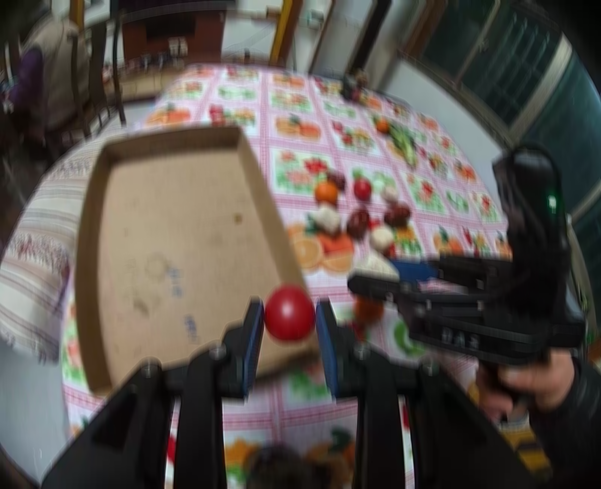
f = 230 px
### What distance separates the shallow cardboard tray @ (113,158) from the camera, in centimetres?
It's 24.0 cm away.

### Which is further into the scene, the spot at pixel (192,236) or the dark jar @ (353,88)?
That would be the dark jar @ (353,88).

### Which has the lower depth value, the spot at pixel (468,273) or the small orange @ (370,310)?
The spot at pixel (468,273) sits closer.

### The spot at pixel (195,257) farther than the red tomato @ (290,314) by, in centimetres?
My estimate is 10.5 cm.

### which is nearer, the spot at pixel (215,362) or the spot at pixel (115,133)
The spot at pixel (215,362) sits closer.

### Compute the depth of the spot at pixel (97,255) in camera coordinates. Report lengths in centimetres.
Close to 18.7 cm.

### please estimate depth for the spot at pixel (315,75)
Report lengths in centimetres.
The spot at pixel (315,75) sits about 192.8 cm away.

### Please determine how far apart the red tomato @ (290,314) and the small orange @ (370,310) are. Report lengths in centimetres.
~14.3 cm

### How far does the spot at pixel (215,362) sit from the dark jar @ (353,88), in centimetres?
Around 64.8 cm.

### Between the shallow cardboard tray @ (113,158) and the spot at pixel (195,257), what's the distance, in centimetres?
roughly 20.6 cm

